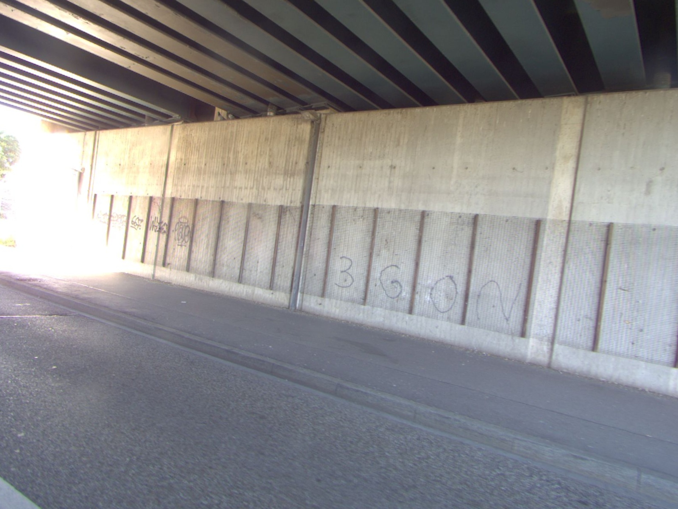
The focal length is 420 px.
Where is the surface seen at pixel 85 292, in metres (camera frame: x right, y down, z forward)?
(-5.49, 0.79, 9.13)

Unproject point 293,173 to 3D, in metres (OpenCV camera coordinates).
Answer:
(-1.10, -1.87, 10.15)

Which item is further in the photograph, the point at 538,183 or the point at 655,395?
the point at 538,183

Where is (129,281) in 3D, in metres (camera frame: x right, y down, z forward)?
(-5.88, 0.74, 11.81)

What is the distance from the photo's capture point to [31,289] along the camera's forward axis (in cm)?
901

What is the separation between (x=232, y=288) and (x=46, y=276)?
480 cm

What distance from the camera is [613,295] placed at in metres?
6.58

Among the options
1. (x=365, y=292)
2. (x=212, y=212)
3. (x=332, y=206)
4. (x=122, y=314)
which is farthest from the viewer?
(x=212, y=212)

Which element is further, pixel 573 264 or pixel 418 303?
pixel 418 303

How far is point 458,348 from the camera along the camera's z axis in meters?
7.66

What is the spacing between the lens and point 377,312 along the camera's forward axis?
28.5 ft

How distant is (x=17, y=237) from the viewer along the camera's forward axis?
58.6 ft

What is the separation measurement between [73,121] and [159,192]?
688 cm

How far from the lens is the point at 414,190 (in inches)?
335

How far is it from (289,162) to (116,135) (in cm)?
768

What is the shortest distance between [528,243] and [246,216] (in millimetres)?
6790

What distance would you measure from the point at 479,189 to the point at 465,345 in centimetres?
282

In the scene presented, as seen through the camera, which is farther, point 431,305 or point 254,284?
point 254,284

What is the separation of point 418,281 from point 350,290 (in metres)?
1.58

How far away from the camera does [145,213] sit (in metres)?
13.2

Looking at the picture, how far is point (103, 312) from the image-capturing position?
7.54m

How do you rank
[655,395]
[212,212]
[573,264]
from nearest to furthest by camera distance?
[655,395], [573,264], [212,212]

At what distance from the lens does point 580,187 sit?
694 cm
